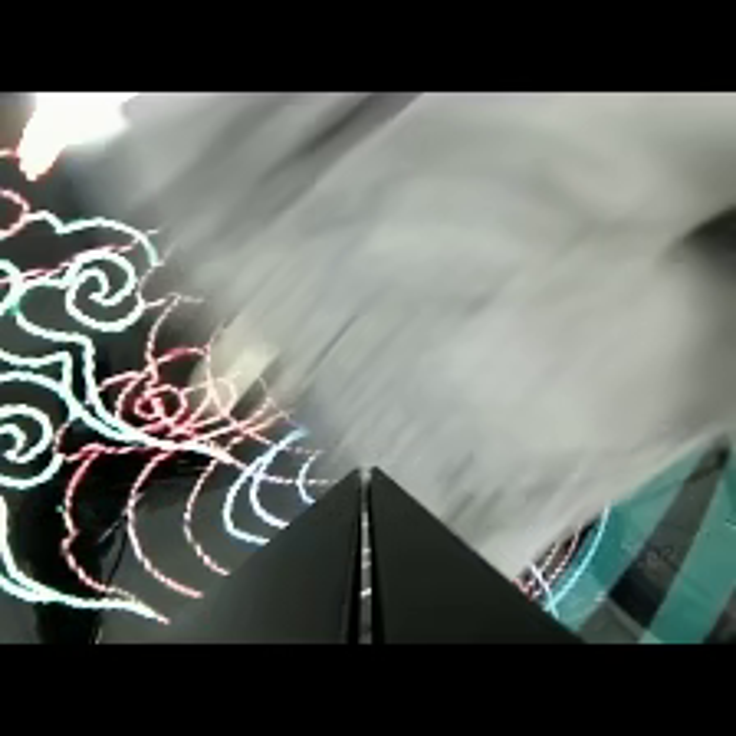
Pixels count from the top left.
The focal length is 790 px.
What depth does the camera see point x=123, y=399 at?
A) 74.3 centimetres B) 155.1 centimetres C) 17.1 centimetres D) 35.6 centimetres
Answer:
D)
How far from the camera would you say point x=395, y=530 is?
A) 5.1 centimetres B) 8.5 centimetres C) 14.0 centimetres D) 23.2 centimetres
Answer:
C)
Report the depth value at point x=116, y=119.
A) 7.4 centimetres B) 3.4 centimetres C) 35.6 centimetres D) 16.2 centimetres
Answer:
C)
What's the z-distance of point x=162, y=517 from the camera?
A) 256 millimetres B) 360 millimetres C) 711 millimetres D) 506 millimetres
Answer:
B)
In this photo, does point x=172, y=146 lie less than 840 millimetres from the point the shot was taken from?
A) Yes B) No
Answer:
A)
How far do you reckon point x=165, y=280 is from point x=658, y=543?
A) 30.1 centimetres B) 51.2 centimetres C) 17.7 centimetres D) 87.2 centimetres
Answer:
A)
